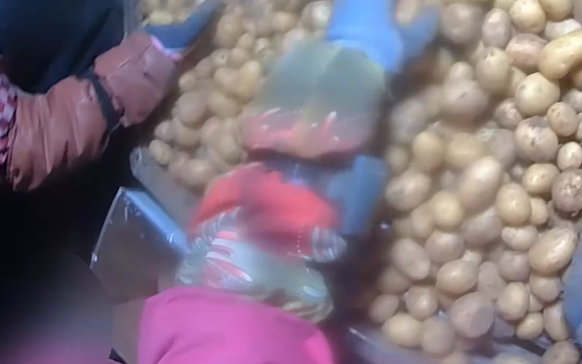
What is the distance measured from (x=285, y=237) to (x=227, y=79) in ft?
1.063

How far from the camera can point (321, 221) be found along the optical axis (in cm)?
33.0

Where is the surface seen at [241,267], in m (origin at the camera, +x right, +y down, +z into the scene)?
(-0.036, 0.057, 0.289)

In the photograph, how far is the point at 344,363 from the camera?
0.495 metres

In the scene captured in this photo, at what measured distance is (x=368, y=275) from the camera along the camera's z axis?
19.05 inches

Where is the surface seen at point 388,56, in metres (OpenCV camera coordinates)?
(0.083, -0.110, 0.358)

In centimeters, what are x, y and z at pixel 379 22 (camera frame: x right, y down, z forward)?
(7.5, -14.4, 36.1)

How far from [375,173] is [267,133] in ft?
0.317

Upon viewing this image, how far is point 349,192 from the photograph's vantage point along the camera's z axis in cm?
34.9

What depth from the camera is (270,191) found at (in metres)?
0.324

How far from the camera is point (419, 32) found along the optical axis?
14.55 inches

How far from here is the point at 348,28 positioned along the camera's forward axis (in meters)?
0.367

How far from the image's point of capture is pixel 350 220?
1.154 ft

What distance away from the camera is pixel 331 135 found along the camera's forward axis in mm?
333

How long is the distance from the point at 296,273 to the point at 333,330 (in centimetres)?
24.1
